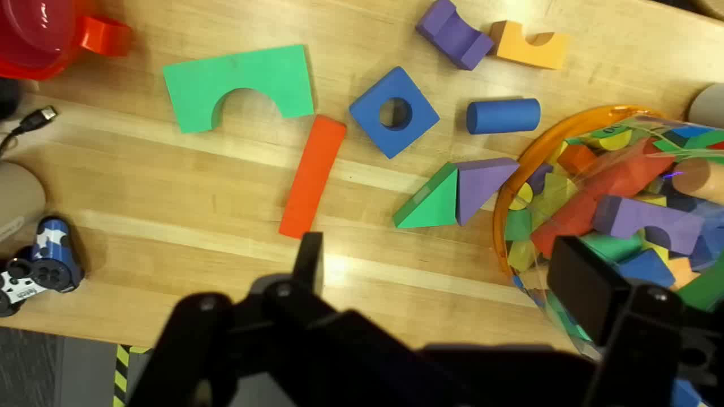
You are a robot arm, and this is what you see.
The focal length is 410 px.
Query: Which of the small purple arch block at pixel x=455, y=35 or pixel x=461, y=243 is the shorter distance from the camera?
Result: small purple arch block at pixel x=455, y=35
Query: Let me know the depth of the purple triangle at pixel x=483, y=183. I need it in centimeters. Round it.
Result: 50
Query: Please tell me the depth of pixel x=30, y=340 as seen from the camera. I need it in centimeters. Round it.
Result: 167
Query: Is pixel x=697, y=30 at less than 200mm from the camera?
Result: Nope
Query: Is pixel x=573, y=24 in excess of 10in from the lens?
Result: Yep
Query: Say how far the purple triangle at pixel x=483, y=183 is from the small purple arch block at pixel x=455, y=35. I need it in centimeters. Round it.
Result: 17
